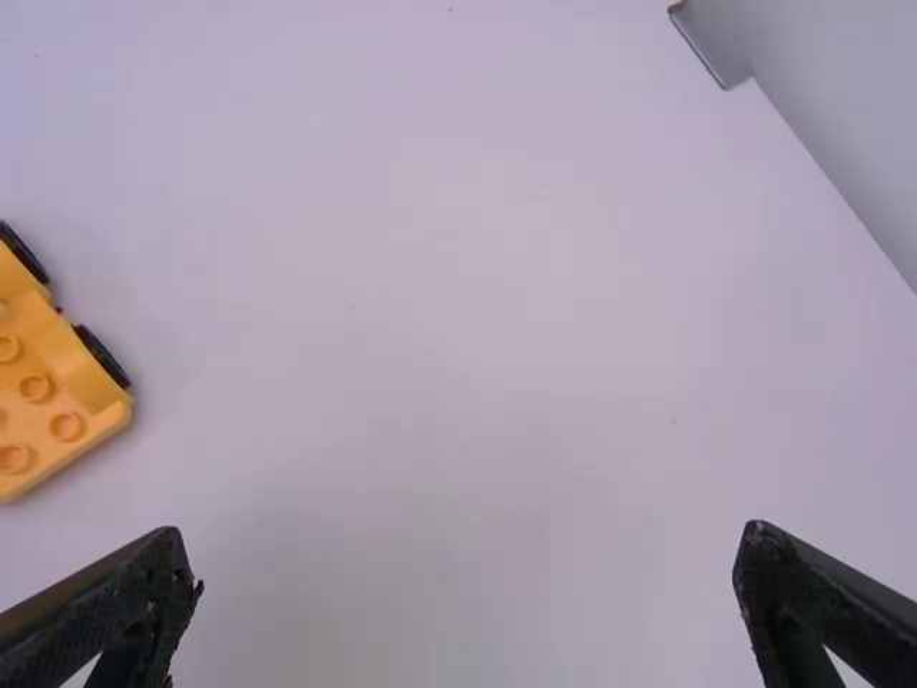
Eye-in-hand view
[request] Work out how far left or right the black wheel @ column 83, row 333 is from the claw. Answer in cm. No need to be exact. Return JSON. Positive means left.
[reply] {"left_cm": 13}
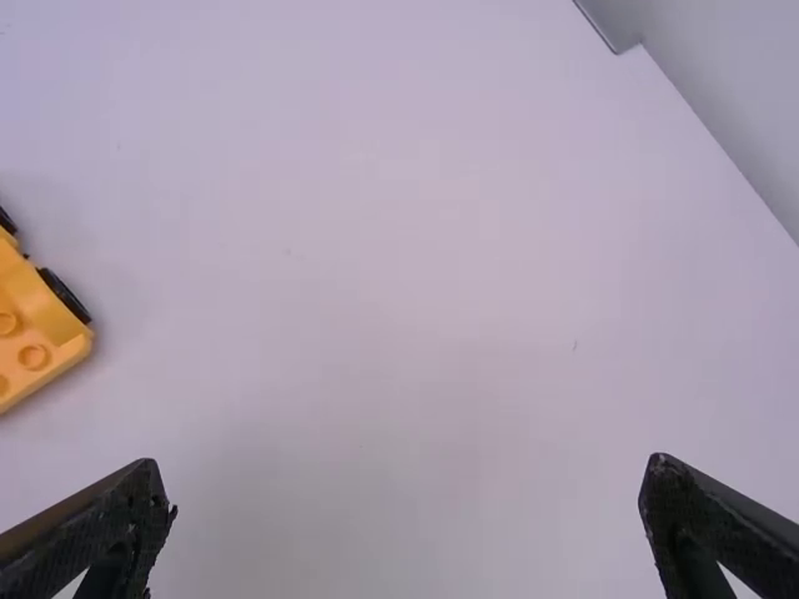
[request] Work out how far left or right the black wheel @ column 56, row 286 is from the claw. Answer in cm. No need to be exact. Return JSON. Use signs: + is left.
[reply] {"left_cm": 13}
